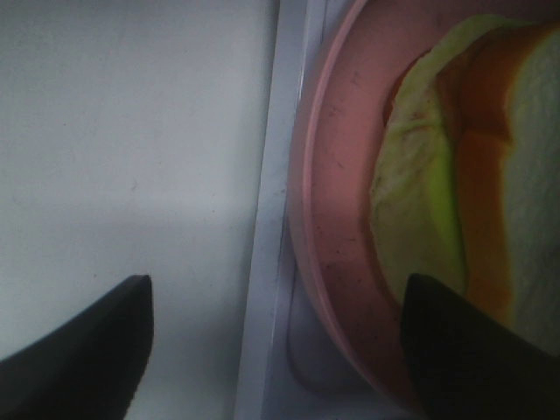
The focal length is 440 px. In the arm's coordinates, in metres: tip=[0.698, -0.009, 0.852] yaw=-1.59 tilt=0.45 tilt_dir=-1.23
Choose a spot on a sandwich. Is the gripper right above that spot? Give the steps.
Sandwich: at (455, 175)
Where the gripper would land: (187, 215)
Gap right in the picture ~ 0.087 m
Gap up in the picture ~ 0.028 m
Picture right, in the arm's axes = (cos(yaw), sin(yaw)) = (cos(-1.59), sin(-1.59)) = (-0.019, -1.000)
Picture up, in the arm's axes = (-sin(yaw), cos(yaw)) = (1.000, -0.019)
Move = gap right * picture right + gap up * picture up = 0.087 * (-0.019, -1.000) + 0.028 * (1.000, -0.019) = (0.026, -0.088) m
Target = tip + move = (0.698, -0.009) + (0.026, -0.088) = (0.724, -0.097) m
Distance to move = sqrt(0.026**2 + (-0.088)**2) = 0.092 m
Lined up (within 0.02 m)? 0.092 >= 0.02, so no
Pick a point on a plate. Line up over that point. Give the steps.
Plate: at (337, 175)
Where the gripper would land: (187, 215)
Gap right in the picture ~ 0.042 m
Gap up in the picture ~ 0.028 m
Picture right, in the arm's axes = (cos(yaw), sin(yaw)) = (cos(-1.59), sin(-1.59)) = (-0.019, -1.000)
Picture up, in the arm's axes = (-sin(yaw), cos(yaw)) = (1.000, -0.019)
Move = gap right * picture right + gap up * picture up = 0.042 * (-0.019, -1.000) + 0.028 * (1.000, -0.019) = (0.027, -0.043) m
Target = tip + move = (0.698, -0.009) + (0.027, -0.043) = (0.725, -0.052) m
Distance to move = sqrt(0.027**2 + (-0.043)**2) = 0.051 m
Lined up to begin with (within 0.02 m)? 0.051 >= 0.02, so no
